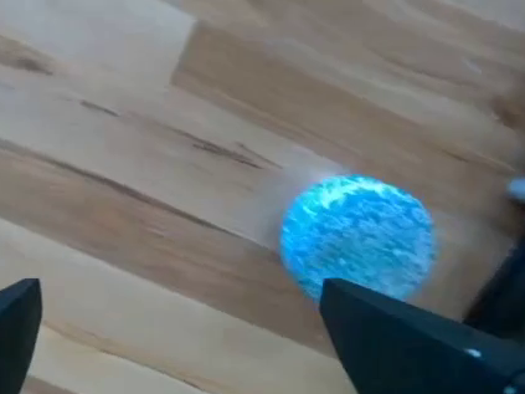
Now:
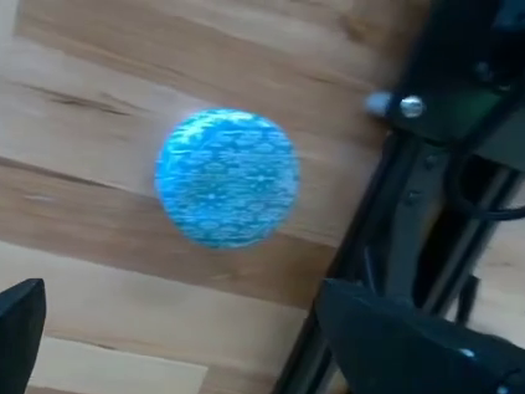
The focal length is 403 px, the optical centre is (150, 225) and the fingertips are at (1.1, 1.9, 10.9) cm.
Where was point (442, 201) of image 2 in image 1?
out of view
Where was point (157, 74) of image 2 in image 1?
[296, 133]
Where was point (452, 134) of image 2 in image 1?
out of view
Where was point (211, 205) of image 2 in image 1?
[340, 270]
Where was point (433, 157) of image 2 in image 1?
out of view
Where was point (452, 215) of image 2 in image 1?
out of view
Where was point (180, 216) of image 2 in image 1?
[307, 276]
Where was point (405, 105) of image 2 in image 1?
out of view
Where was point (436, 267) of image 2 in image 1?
out of view
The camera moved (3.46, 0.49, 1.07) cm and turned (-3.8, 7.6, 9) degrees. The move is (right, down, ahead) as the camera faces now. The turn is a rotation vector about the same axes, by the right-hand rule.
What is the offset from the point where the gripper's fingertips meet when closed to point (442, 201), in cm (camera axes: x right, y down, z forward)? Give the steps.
In image 1: out of view, so can't triangulate
Depth by eye ≈ 22.0 cm
Right of the camera ≈ 16.1 cm
Down from the camera ≈ -1.3 cm
From the fingertips = (right, down, depth) − fingertips = (16.1, -1.3, 22.0) − (1.1, 1.9, 10.9) = (15.0, -3.2, 11.1) cm
Between the fingers? no
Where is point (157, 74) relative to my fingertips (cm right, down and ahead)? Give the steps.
In image 1: (296, 133)
Lens distortion: small
Without the rotation = (296, 133) rotated by (3.8, -7.6, -9) degrees = (223, 91)
Disparity in x = 223 − 157 = 66 px
Pixels from centre = 223 − 150 = 73 px
Depth = (focal length × move right − pixels from centre × move ahead) ÷ disparity = (403 × 3.46 − 73 × 1.07) ÷ 66 = (1394.38 − 78.11) ÷ 66 = 1316.27 ÷ 66 = 19.9 cm
Right of the camera = (x − centre x) × depth ÷ focal length = (157 − 150) × 19.9 ÷ 403 = 0.3 cm
Down from the camera = (y − centre y) × depth ÷ focal length = (74 − 225) × 19.9 ÷ 403 = -7.5 cm
From the fingertips = (right, down, depth) − fingertips = (0.3, -7.5, 19.9) − (1.1, 1.9, 10.9) = (-0.8, -9.4, 9.0) cm
Between the fingers? no
